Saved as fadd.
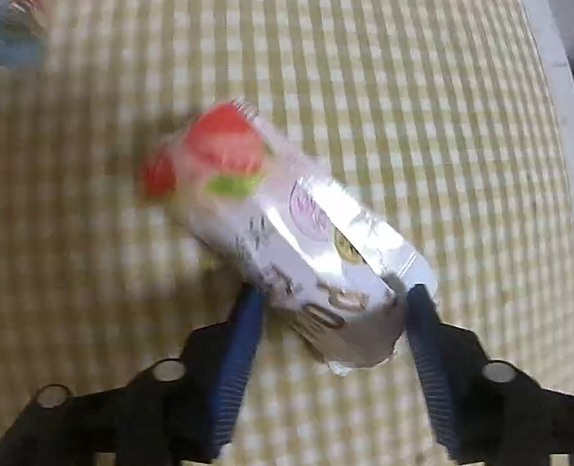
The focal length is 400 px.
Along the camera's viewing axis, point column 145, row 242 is 14 centimetres out.
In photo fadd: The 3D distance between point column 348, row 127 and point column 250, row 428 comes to 13 centimetres.
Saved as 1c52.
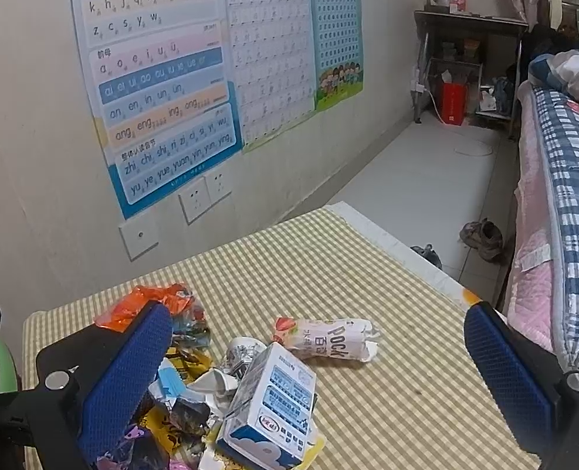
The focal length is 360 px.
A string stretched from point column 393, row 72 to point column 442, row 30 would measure 69 centimetres.
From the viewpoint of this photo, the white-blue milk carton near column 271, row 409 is 23 centimetres away.
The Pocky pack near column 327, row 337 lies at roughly 33 centimetres from the camera.
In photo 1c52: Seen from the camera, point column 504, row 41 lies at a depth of 178 centimetres.
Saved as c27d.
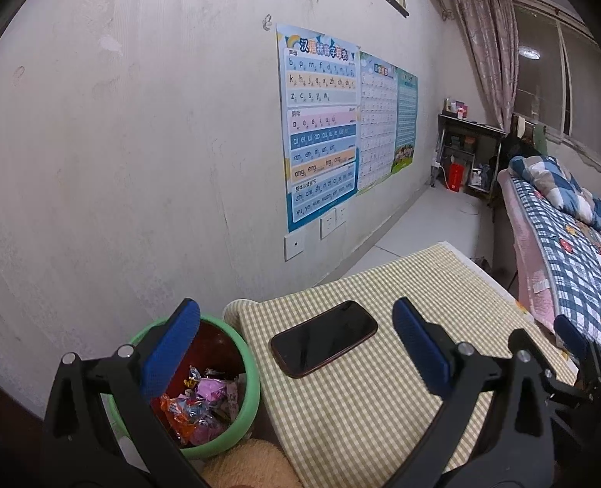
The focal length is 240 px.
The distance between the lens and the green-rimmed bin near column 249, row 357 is 30 centimetres.
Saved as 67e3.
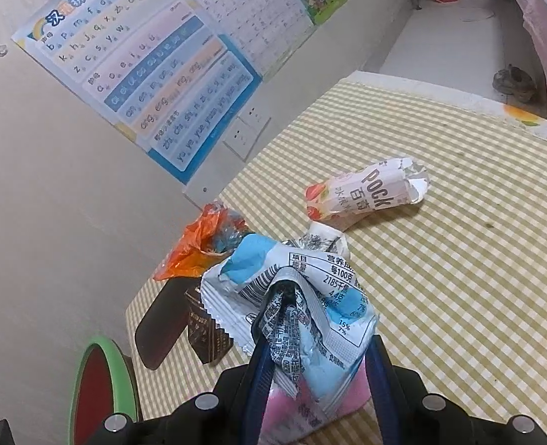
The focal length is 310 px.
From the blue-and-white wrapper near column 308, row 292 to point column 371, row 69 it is 143 centimetres.
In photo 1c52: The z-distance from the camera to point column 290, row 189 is 123 centimetres.
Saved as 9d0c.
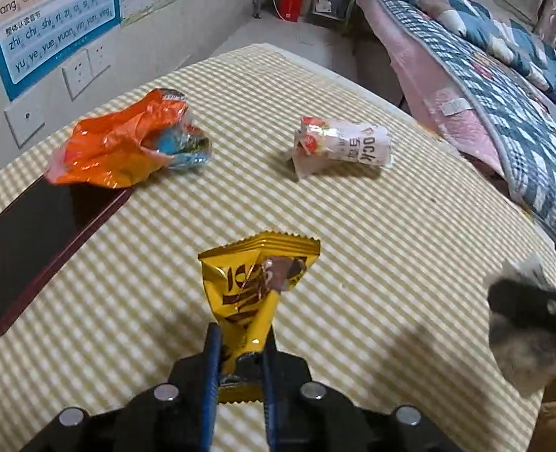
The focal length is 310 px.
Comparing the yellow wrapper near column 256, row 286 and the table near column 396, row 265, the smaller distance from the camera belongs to the yellow wrapper.
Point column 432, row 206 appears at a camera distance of 28 centimetres.
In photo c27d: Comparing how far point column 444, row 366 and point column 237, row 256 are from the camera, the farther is point column 237, row 256.
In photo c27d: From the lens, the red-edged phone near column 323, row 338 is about 35 centimetres away.
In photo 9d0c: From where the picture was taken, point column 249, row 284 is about 12 centimetres away.
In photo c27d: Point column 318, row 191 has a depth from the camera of 75 centimetres.
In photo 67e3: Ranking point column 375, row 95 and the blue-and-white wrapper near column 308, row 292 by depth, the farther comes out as point column 375, row 95.
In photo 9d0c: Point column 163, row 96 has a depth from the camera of 20 centimetres.
